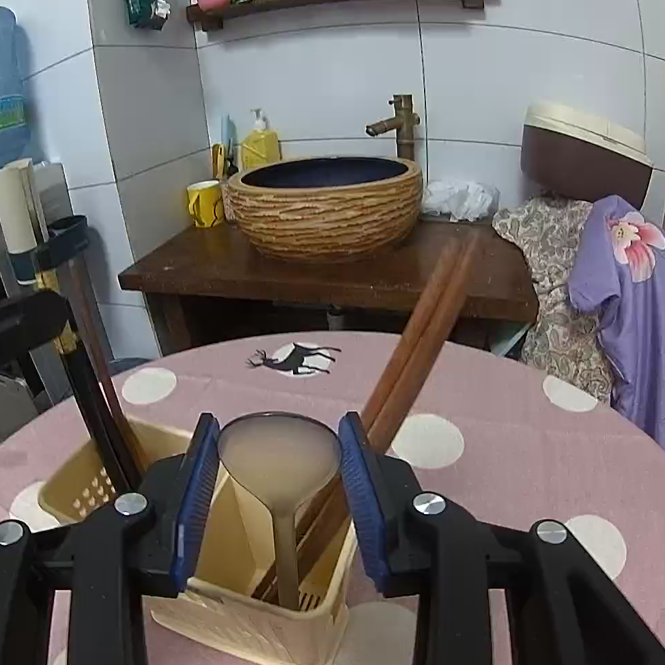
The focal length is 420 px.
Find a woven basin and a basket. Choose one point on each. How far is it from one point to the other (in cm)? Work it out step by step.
Woven basin: pixel (306, 208), depth ~ 65.8 cm
Basket: pixel (218, 612), depth ~ 14.5 cm
Difference across the image ~ 30.8 cm
Depth difference = 65.8 - 14.5 = 51.3 cm
Total distance = sqrt(difference across the image**2 + depth difference**2) = sqrt(30.8**2 + 51.3**2) = 59.8 cm
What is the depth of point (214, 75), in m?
0.999
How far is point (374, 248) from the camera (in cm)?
71.9
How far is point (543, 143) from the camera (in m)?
0.652
